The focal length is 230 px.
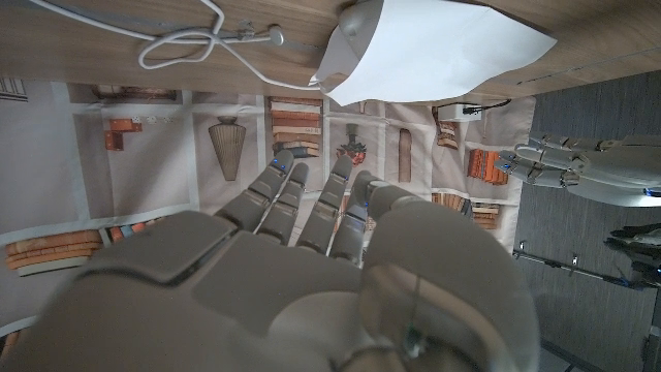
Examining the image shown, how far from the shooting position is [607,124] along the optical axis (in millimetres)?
1317

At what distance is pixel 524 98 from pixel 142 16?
111.9cm

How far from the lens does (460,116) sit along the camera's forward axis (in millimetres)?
757

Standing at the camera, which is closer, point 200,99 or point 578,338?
point 200,99

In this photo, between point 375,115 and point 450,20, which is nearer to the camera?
point 450,20

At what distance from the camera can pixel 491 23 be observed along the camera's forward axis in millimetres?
256

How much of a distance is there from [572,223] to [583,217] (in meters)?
0.07

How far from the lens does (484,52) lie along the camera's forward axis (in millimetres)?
304

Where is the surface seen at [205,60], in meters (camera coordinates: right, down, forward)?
(-0.187, -0.178, 0.330)

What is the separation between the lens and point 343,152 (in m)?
0.66

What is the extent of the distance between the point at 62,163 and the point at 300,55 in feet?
1.56

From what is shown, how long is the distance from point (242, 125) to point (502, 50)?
1.623 ft

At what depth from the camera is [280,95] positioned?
21.59 inches

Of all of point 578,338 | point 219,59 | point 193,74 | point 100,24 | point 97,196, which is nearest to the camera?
point 100,24

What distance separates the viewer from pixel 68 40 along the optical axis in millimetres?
260

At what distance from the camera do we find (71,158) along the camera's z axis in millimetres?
423

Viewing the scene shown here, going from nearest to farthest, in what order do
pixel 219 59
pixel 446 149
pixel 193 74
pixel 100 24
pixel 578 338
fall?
pixel 100 24
pixel 219 59
pixel 193 74
pixel 446 149
pixel 578 338

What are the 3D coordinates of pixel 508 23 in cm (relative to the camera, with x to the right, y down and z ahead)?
(19.5, -17.7, 25.7)

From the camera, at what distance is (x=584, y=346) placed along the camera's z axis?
172.3 centimetres

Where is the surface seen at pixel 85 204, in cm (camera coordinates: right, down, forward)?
(-47.8, 1.7, 43.9)

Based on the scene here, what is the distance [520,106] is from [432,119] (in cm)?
39.0

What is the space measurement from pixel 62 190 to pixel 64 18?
1.157 feet

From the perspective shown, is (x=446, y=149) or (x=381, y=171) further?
(x=446, y=149)
